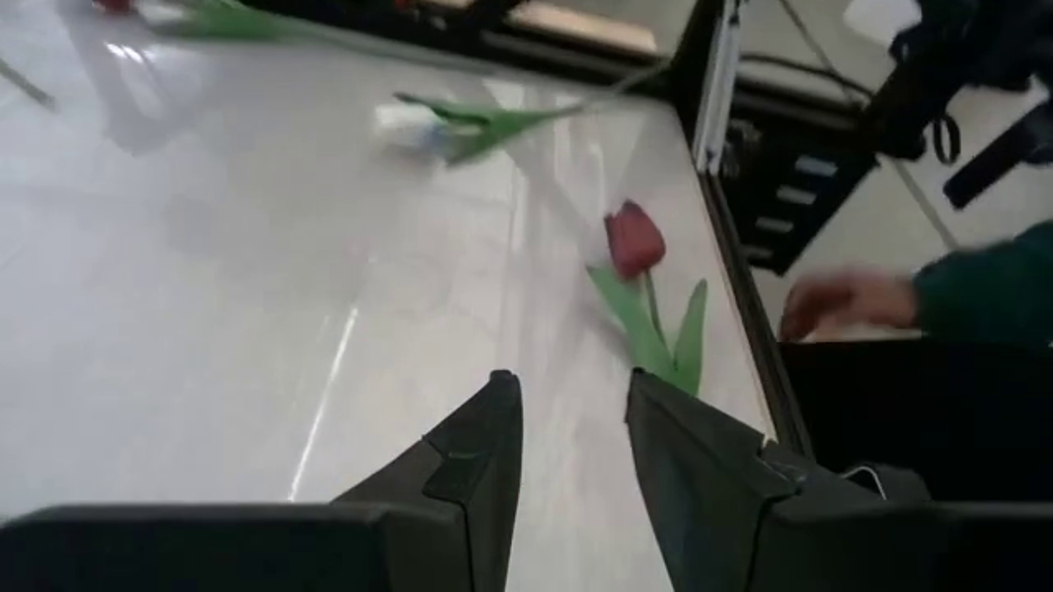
To grasp the dark red tulip at [634, 242], the gripper must open about 3.5 centimetres.
